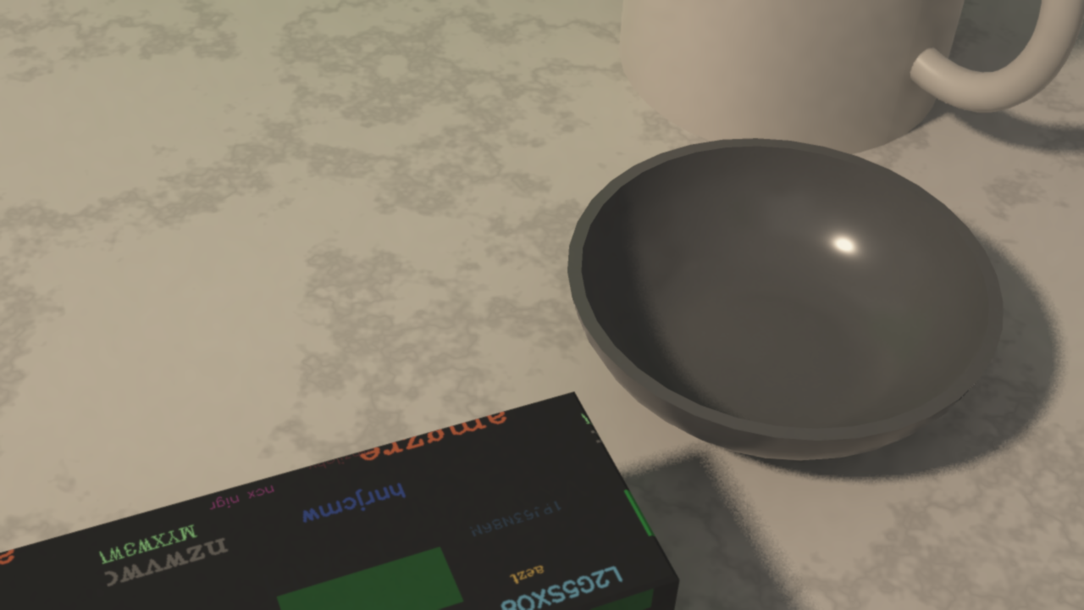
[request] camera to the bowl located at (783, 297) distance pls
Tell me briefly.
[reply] The camera is 13.5 inches from the bowl located at (783, 297).
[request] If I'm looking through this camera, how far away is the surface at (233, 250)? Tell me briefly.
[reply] About 13.9 inches from the camera.
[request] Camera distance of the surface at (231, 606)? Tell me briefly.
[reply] Roughly 9.3 inches from the viewpoint.
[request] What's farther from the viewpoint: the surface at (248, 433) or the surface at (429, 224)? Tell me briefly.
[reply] The surface at (429, 224) is more distant.
